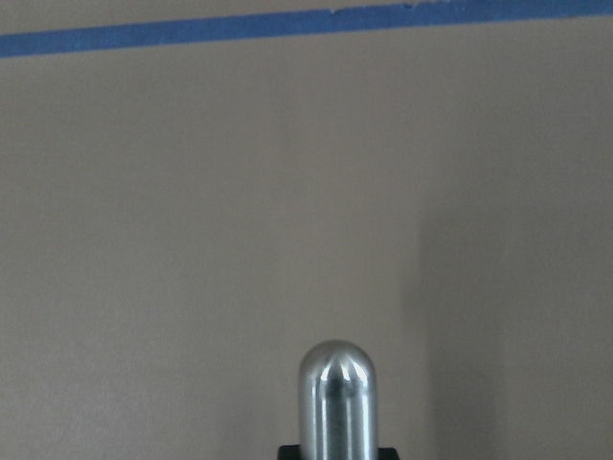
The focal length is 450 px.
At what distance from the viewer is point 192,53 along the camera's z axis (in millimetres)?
197

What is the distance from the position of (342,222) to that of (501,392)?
11.0 centimetres

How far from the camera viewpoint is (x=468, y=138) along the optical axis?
0.194 meters

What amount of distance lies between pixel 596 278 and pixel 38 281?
0.262 metres

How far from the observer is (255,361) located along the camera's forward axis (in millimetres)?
217

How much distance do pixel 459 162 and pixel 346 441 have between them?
124 mm

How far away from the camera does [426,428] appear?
0.214m

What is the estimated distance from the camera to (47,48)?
0.201 metres

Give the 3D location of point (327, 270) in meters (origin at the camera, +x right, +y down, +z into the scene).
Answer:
(0.009, 0.018, 0.206)

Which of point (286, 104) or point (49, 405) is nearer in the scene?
point (286, 104)

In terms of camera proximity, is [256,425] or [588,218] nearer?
[588,218]

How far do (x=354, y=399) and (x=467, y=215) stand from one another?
0.100m

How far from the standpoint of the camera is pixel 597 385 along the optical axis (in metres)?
0.207

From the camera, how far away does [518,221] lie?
0.648ft

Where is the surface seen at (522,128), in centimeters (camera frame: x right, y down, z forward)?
(9.3, -4.5, 19.2)

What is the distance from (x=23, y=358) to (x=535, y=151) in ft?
0.870

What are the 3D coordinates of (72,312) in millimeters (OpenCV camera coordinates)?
(-116, 40, 220)

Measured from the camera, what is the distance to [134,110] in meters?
0.203

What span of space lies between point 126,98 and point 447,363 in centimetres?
19.2

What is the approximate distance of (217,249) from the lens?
0.688 ft

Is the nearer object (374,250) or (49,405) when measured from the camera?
(374,250)
